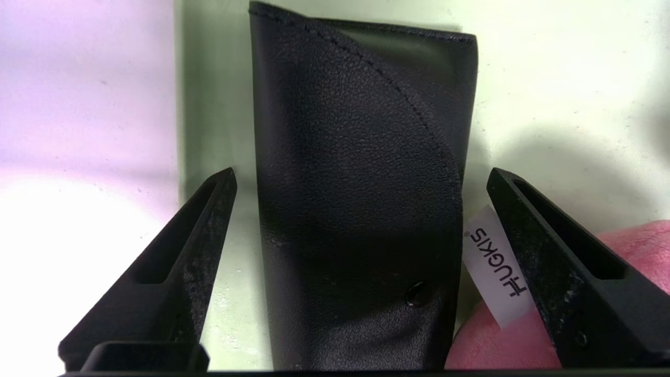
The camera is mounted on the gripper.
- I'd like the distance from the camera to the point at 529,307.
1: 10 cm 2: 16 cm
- 1: 10 cm
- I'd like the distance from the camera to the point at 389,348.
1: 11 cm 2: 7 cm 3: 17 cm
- 1: 11 cm
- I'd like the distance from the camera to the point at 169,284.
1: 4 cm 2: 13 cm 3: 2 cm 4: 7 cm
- 4: 7 cm
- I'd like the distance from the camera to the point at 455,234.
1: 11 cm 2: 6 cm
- 1: 11 cm
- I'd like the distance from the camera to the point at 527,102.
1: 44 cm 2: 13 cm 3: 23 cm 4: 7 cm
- 2: 13 cm
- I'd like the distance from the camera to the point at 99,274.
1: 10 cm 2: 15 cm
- 2: 15 cm
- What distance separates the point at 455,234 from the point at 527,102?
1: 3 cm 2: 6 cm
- 2: 6 cm
